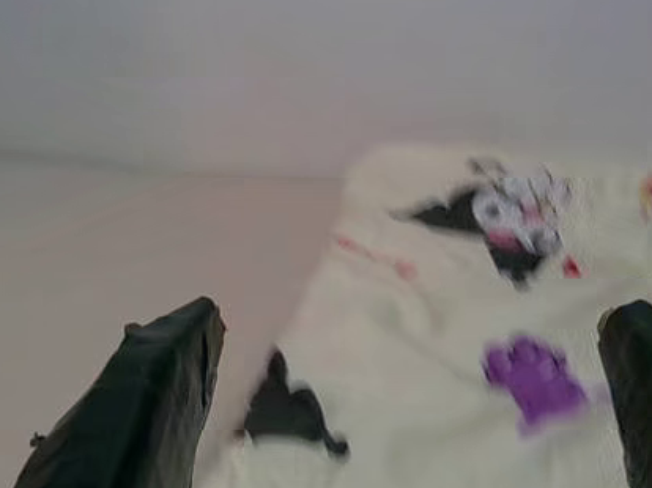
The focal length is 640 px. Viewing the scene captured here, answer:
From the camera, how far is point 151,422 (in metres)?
0.07

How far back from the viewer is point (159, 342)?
3.37 inches

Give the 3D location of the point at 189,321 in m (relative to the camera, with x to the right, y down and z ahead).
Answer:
(-0.021, 0.012, 0.097)

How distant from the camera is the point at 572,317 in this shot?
62.9cm

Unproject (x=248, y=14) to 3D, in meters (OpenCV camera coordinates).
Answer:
(-0.113, -0.333, 0.929)

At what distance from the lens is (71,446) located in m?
0.07

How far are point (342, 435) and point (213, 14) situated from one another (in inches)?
26.70

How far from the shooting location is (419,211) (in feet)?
2.66

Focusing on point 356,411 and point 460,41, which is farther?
point 460,41

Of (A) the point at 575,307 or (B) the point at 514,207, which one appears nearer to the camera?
(A) the point at 575,307

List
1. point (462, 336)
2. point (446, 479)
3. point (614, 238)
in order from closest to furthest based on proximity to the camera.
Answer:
point (446, 479) → point (462, 336) → point (614, 238)

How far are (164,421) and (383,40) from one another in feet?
2.88

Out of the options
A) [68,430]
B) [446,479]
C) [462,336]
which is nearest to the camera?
[68,430]

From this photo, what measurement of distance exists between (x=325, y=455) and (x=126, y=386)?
0.45 meters

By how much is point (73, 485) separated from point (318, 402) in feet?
1.61

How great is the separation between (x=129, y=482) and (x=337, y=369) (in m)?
0.52

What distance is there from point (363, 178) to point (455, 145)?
147 mm

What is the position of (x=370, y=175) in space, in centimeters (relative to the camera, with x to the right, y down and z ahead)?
(6.2, -9.6, 89.3)

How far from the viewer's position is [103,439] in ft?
0.23

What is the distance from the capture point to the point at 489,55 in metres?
0.86

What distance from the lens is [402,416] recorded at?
1.726 ft

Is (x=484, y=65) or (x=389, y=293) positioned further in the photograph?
(x=484, y=65)

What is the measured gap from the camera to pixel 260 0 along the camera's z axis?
2.999 feet
